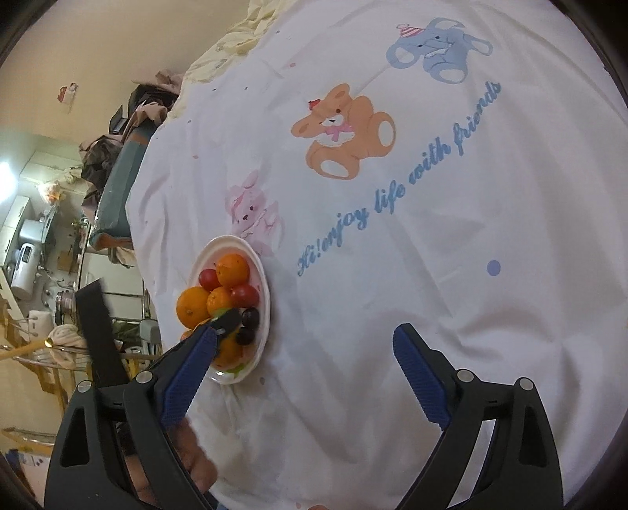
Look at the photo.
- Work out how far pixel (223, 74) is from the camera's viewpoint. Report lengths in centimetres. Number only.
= 51.6
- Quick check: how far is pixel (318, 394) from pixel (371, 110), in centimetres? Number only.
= 28.3
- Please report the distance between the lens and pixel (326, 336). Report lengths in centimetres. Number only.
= 20.3
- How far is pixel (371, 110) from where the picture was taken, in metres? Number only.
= 0.207
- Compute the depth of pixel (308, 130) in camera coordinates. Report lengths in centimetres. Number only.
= 25.7
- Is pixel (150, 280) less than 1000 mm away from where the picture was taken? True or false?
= True
